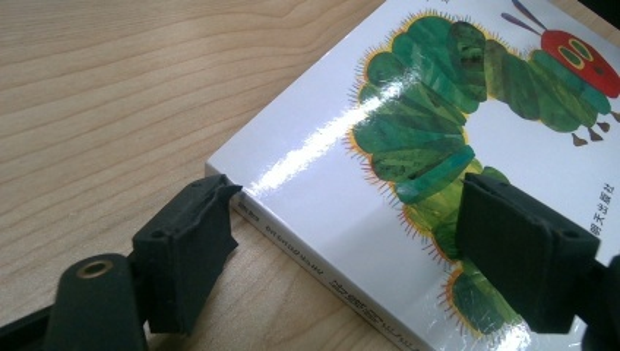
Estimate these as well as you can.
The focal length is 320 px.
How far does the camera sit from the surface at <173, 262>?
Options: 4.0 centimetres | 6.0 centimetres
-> 6.0 centimetres
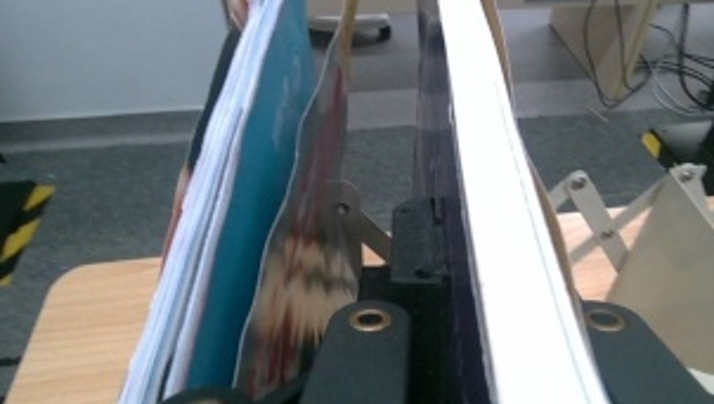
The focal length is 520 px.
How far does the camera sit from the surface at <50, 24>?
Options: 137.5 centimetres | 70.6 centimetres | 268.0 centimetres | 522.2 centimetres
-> 137.5 centimetres
